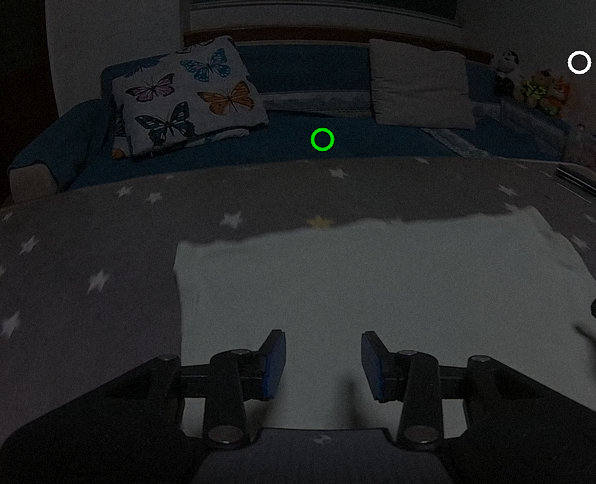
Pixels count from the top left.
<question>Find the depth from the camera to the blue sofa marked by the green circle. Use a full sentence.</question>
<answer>The estimated depth of the blue sofa marked by the green circle from the camera is 53.1 inches.</answer>
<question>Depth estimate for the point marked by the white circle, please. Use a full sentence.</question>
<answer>The point marked by the white circle lies at roughly 44.9 inches from the camera.</answer>
